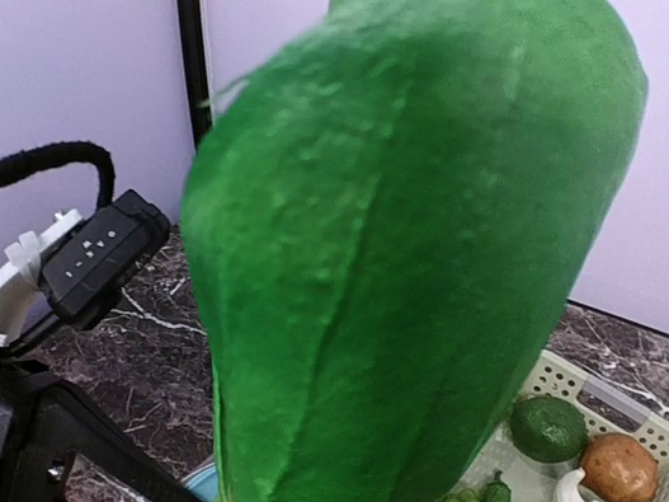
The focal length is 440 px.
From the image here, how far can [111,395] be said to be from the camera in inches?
17.42

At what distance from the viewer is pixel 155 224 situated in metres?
0.148

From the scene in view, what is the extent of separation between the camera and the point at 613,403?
1.172 feet

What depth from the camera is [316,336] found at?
0.175 ft

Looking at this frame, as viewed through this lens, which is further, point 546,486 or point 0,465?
point 546,486

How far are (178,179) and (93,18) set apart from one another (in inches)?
14.05

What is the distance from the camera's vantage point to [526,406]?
390 mm

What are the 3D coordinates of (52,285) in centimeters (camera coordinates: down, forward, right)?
(1.1, 12.4, -9.4)

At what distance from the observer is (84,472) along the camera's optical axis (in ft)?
1.175

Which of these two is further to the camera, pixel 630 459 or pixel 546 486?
pixel 546 486

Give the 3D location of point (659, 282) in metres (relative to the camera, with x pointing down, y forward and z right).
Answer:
(0.044, 0.532, 0.492)

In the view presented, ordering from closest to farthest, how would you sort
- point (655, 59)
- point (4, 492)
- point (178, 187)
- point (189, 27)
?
point (4, 492)
point (655, 59)
point (189, 27)
point (178, 187)

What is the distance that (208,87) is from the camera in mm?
758

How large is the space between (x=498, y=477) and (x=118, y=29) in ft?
2.566

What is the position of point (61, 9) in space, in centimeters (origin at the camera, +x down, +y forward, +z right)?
(-34.5, 46.4, -37.9)

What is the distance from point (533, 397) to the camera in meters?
0.398

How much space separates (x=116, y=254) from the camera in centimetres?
13.7

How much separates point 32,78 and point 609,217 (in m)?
0.827

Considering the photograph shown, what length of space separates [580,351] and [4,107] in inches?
32.87

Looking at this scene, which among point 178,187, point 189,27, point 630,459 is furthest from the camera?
point 178,187

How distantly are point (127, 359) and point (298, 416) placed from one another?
514mm

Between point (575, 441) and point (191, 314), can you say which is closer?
point (575, 441)

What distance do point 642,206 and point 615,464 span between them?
0.355m
